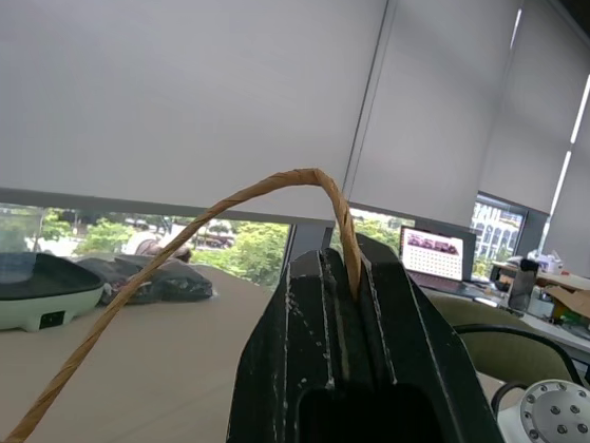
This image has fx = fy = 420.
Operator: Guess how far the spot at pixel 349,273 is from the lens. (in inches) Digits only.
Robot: 3
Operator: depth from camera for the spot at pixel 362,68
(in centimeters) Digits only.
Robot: 139
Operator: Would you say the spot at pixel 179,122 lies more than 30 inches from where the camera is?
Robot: Yes.
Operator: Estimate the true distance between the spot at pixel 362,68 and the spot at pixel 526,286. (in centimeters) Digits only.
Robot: 89
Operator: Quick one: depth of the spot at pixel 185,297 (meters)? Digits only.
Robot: 0.68
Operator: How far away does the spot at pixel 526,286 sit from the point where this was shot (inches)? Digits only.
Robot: 53
